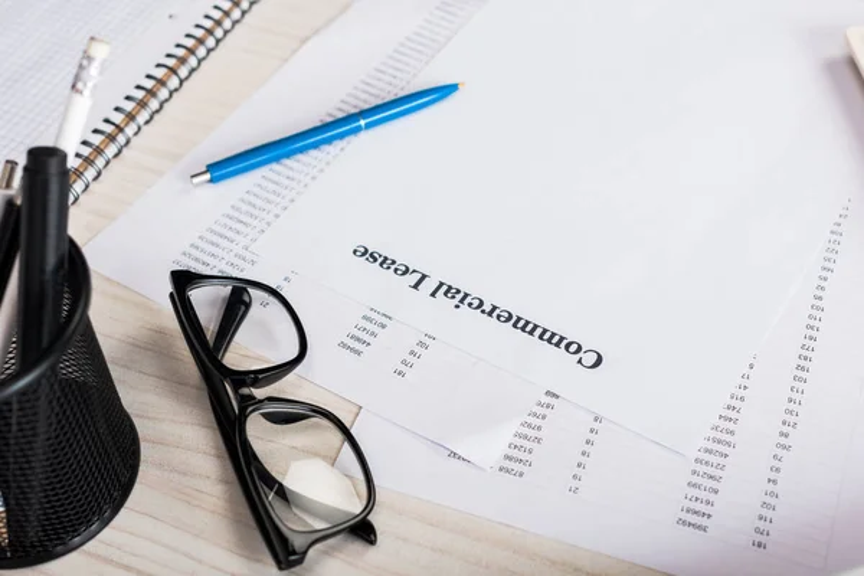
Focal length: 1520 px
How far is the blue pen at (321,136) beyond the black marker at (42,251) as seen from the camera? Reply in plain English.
Seen from the camera, the blue pen at (321,136) lies further off than the black marker at (42,251) by about 21.7 cm.
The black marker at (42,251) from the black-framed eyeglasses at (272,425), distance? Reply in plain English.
The estimated distance from the black-framed eyeglasses at (272,425) to the black marker at (42,251) is 14.6 cm.
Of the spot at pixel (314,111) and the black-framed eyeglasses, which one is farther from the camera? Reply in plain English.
In terms of distance to the camera, between the black-framed eyeglasses and the spot at pixel (314,111) the larger belongs to the spot at pixel (314,111).
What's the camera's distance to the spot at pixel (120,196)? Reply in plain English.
The estimated depth of the spot at pixel (120,196) from the camera is 75.0 cm.
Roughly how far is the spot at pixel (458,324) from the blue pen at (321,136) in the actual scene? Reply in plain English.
The spot at pixel (458,324) and the blue pen at (321,136) are 13.8 cm apart.
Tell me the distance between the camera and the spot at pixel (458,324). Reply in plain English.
The range from the camera to the spot at pixel (458,324) is 68.7 cm.
